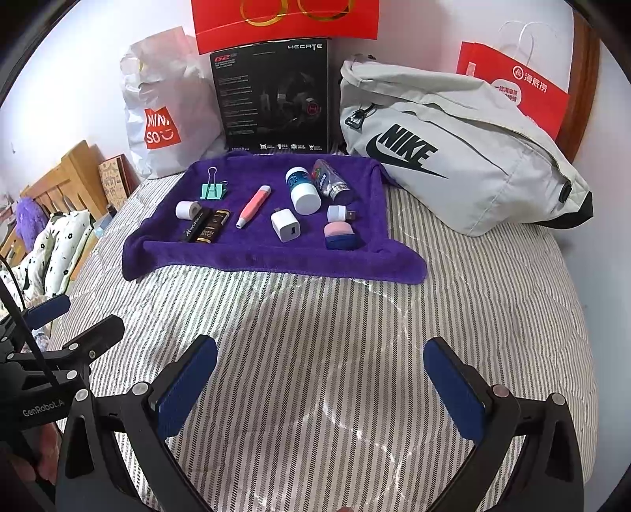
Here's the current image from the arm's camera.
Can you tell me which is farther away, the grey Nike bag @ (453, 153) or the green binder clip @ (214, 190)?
the green binder clip
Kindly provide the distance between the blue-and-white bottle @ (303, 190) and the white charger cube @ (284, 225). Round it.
6 centimetres
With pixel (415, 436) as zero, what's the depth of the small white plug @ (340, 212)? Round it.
13 centimetres
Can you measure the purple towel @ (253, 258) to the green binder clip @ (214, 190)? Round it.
17 centimetres
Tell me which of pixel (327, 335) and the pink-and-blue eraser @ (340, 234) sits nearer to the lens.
pixel (327, 335)
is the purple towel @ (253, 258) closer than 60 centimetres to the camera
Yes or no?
yes
